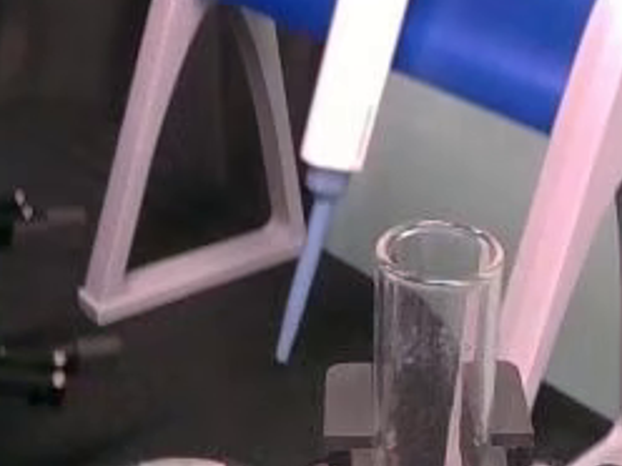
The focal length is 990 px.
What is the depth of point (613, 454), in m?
0.503
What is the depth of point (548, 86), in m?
0.391
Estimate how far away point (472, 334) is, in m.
0.142
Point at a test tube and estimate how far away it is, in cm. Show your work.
Location: (457, 384)
Edges: (377, 406), (490, 412)
Size in pixels = sqrt((490 - 377)^2 + (412 - 406)^2) = 113 px
Physical size ≈ 1.7 cm
Distance = focal length * physical size / size in pixels = 990 * 1.7 / 113 = 14.9 cm
